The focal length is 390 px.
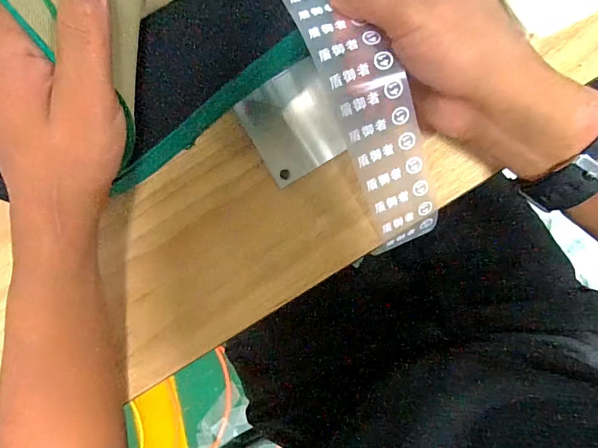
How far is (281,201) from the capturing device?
0.894 ft

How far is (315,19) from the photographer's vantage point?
0.731 feet

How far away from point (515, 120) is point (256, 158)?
0.160m

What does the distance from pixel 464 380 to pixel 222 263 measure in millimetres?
269

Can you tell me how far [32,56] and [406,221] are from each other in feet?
0.719

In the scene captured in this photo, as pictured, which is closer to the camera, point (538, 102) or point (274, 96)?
point (538, 102)

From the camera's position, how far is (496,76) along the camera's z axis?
183 mm

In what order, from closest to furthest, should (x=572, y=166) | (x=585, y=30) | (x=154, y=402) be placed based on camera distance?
(x=572, y=166) → (x=585, y=30) → (x=154, y=402)

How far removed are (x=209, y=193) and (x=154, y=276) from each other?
72mm

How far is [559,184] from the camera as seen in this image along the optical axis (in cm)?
20.7

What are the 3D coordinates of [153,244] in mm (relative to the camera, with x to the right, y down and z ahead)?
(-106, 15, 281)

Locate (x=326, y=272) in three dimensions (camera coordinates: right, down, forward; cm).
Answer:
(1.9, 3.3, 26.6)

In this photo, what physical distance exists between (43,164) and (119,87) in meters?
0.055

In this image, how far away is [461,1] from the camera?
18.5 centimetres

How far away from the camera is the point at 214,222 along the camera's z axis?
28.2cm

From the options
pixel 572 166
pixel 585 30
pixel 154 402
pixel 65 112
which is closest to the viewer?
pixel 65 112

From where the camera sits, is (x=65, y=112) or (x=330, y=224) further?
(x=330, y=224)

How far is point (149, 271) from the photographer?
0.280m

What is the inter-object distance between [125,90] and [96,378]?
0.558 feet

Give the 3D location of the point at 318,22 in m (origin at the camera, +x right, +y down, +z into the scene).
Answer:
(0.011, -0.115, 0.221)

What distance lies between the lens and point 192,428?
1013 mm

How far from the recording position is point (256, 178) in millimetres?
276
